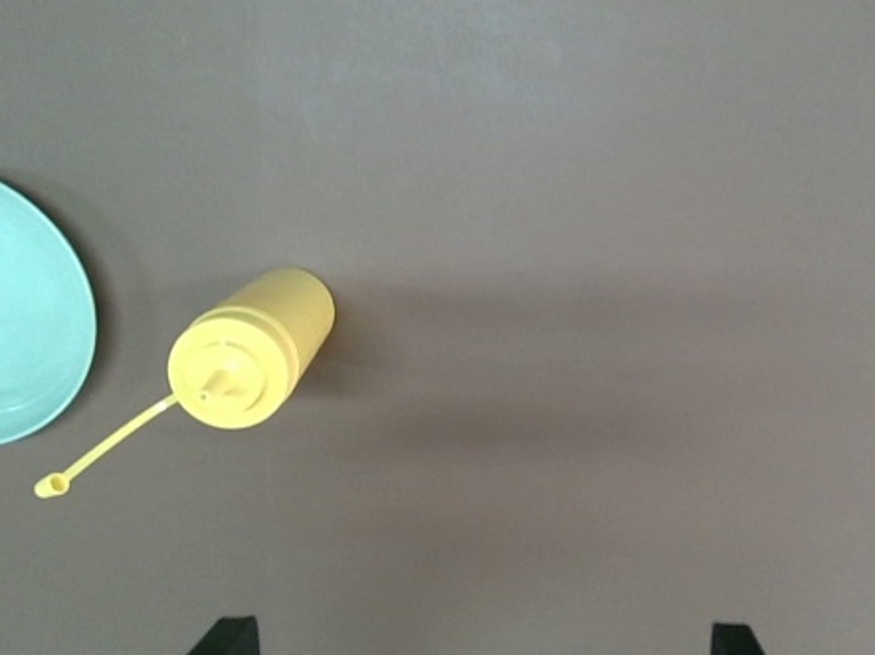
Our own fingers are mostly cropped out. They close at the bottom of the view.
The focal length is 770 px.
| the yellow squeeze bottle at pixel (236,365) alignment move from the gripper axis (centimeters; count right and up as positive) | (-14.4, +3.0) |
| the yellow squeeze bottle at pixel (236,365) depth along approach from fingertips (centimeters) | 23.3 |
